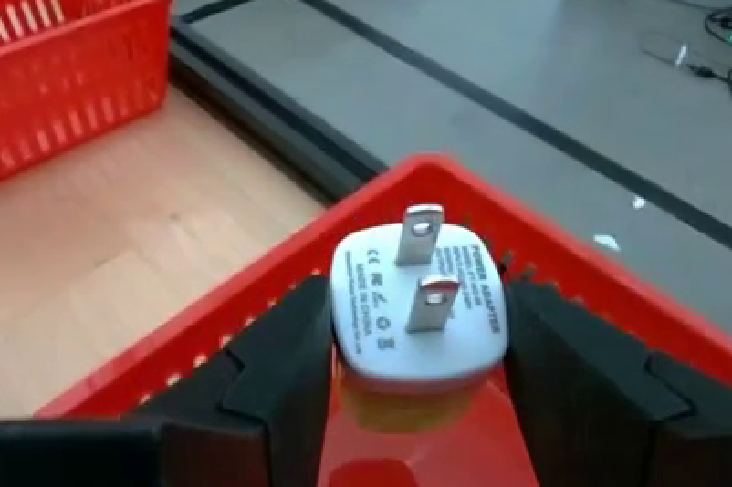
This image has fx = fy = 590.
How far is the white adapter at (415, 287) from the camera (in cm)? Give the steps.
Real size ≈ 2.8 cm
Opposite edges: (404, 220), (433, 393)
Apparent size = √((433 − 404)² + (393 − 220)²) = 175 px
Depth = focal length × real size ÷ apparent size = 590 × 2.8 ÷ 175 = 9.4 cm
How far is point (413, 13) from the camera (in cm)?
216.4
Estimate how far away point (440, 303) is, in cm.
9.2
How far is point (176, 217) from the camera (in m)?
0.221
